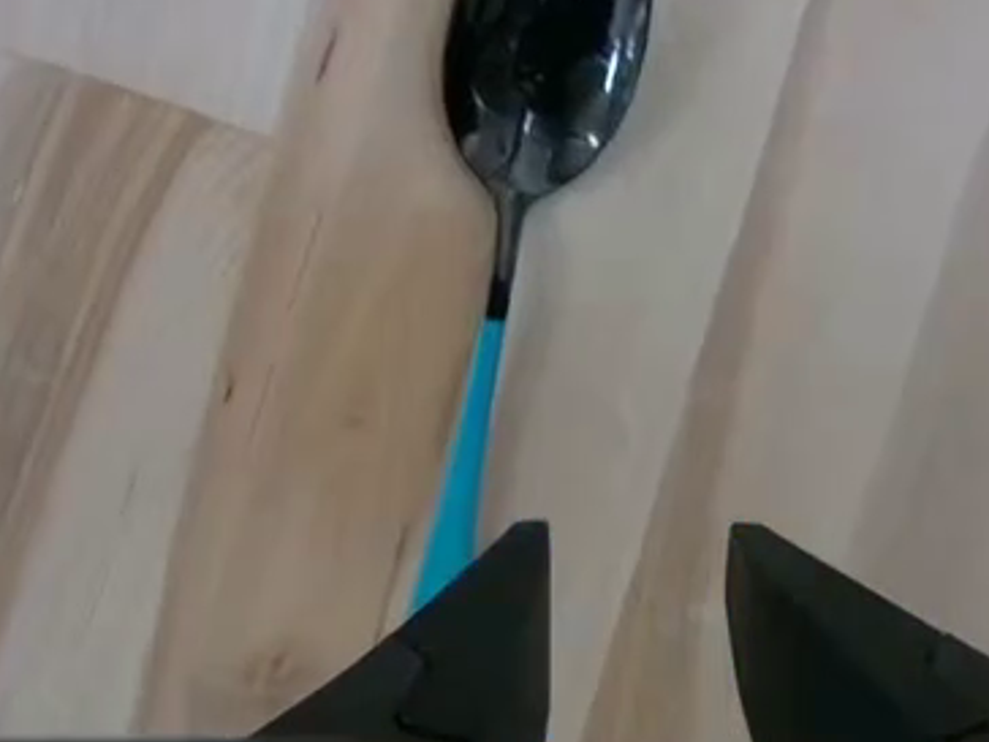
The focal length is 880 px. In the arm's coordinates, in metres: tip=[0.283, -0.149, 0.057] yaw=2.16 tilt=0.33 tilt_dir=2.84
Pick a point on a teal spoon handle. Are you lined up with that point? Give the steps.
Teal spoon handle: at (449, 544)
Spot straight below the gripper: (530, 457)
Error right in the picture: about -0.016 m
Error up in the picture: about -0.017 m
Picture right, in the arm's axes = (cos(yaw), sin(yaw)) = (cos(2.16), sin(2.16)) = (-0.556, 0.831)
Picture up, in the arm's axes = (-sin(yaw), cos(yaw)) = (-0.831, -0.556)
Move = error right * picture right + error up * picture up = -0.016 * (-0.556, 0.831) + (-0.017) * (-0.831, -0.556) = (0.023, -0.004) m
Target = tip + move = (0.283, -0.149) + (0.023, -0.004) = (0.306, -0.153) m
Length of the move = sqrt(0.023^2 + (-0.004)^2) = 0.023 m
Lined up (within 0.02 m)? 0.023 >= 0.02, so no
